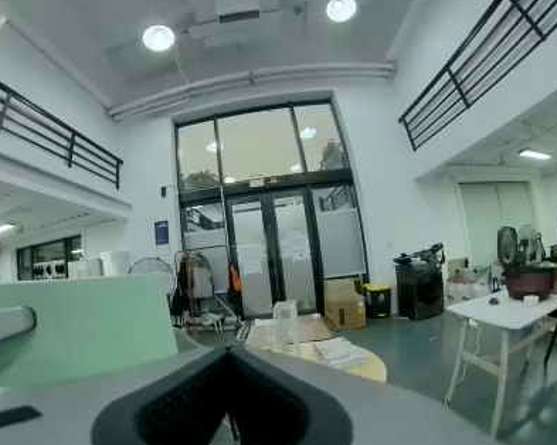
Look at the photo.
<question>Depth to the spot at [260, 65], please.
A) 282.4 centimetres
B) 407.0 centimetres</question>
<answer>B</answer>
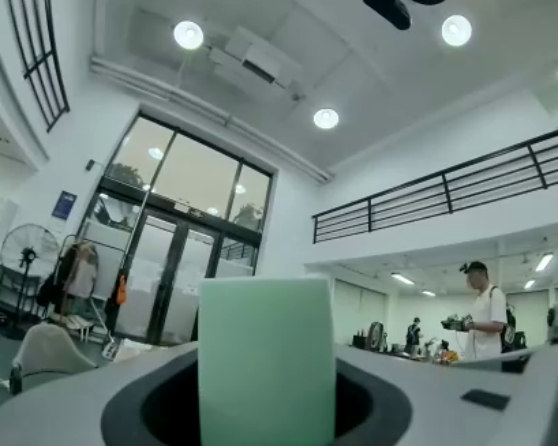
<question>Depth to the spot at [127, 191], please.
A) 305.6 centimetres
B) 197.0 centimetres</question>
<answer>A</answer>
